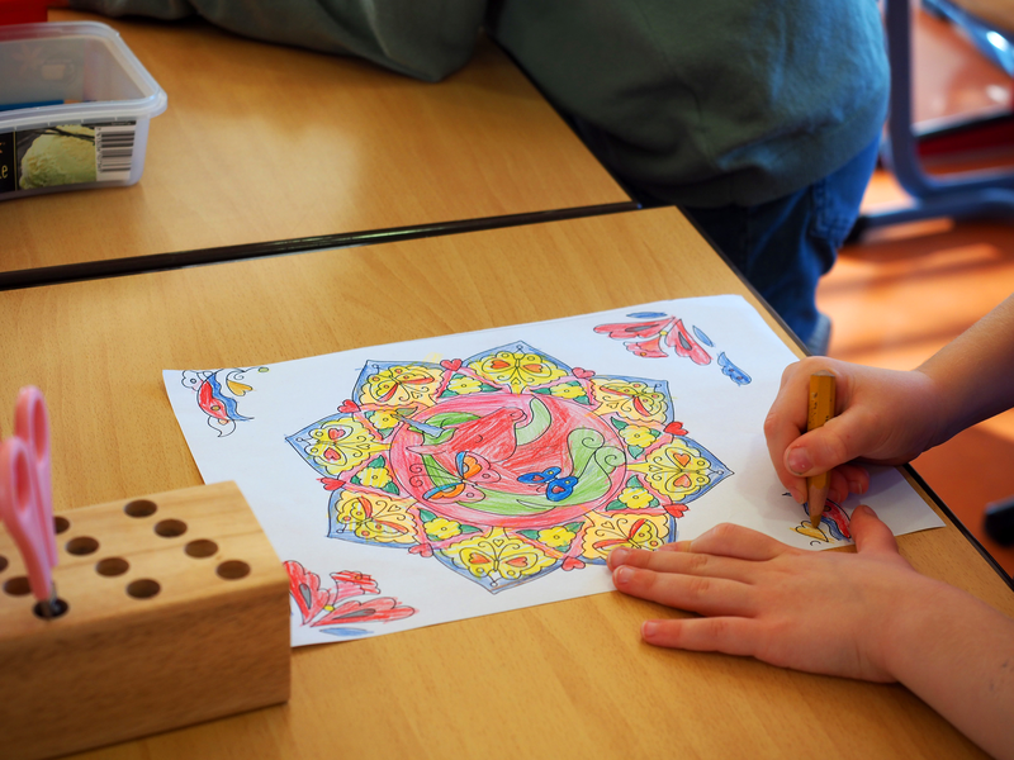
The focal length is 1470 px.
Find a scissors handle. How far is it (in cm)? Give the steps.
Position in the image: (41, 457)
Edges: (28, 385), (53, 566)
Size in the image = √((53 - 28)² + (566 - 385)²) = 183 px
True size ≈ 6.0 cm
Depth = focal length · true size / size in the image = 1470 · 6.0 / 183 = 48.2 cm
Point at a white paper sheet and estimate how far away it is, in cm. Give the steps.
Position in the image: (506, 460)
Edges: (208, 479), (892, 473)
Size in the image = √((892 - 208)² + (479 - 473)²) = 684 px
True size ≈ 29.2 cm
Depth = focal length · true size / size in the image = 1470 · 29.2 / 684 = 62.8 cm
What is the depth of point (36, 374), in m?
0.636
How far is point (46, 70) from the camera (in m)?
0.807
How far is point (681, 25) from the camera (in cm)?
79.7
